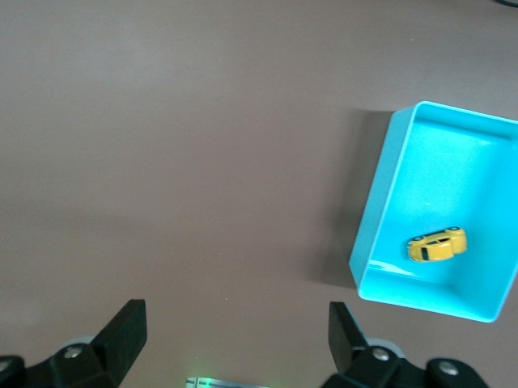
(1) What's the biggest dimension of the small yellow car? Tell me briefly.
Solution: About 10.5 centimeters.
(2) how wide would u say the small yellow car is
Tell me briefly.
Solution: Approximately 5.0 centimeters.
